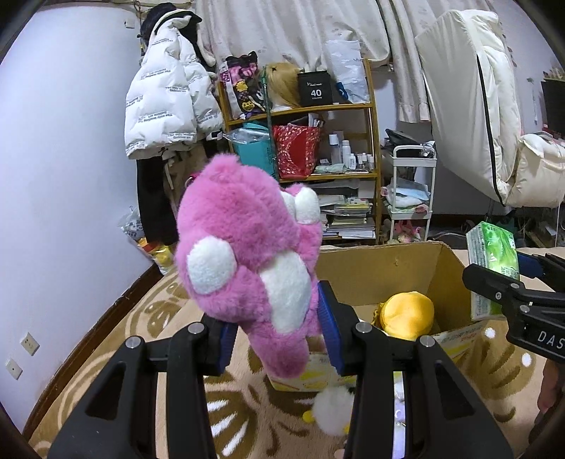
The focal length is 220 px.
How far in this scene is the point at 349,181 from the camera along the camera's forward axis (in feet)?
3.30

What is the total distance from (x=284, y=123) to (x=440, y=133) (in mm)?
732

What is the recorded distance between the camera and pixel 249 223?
2.91 inches

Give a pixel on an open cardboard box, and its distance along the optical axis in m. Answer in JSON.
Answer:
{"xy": [399, 261], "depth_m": 0.266}

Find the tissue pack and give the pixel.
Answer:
(493, 261)

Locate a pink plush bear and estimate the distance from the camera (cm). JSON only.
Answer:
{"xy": [247, 261], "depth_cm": 7.6}

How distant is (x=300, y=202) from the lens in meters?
0.10

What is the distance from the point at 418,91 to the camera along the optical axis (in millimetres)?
710

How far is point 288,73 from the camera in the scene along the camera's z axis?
2.641 ft

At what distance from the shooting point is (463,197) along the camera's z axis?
1.03 m

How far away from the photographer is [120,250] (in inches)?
36.55

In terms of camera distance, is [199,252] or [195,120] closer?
[199,252]

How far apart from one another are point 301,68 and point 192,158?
713 mm

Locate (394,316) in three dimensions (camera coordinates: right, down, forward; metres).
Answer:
(0.145, 0.109, 0.231)

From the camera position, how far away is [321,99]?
0.82 m

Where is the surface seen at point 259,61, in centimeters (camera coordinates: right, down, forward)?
(-10.5, -89.8, 89.6)

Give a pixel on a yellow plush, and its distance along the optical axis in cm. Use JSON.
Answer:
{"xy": [408, 314], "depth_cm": 22.7}

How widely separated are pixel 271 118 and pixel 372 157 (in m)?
0.51

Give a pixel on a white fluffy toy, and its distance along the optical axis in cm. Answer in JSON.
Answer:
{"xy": [332, 410], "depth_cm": 15.3}

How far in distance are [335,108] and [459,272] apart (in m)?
0.85

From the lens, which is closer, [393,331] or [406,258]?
[393,331]

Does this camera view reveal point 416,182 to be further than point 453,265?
Yes
